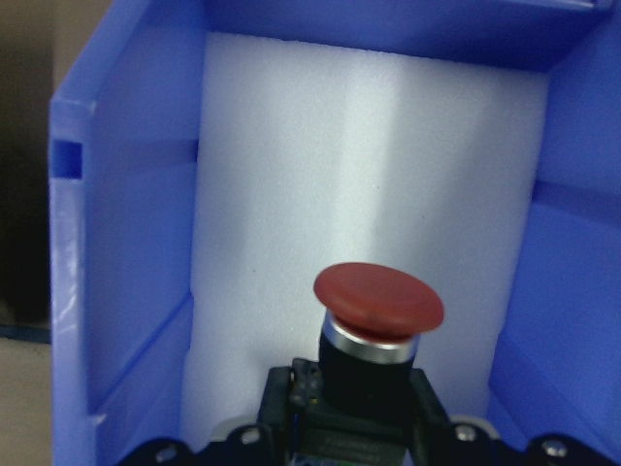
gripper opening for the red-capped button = 4 centimeters
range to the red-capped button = 13 centimeters
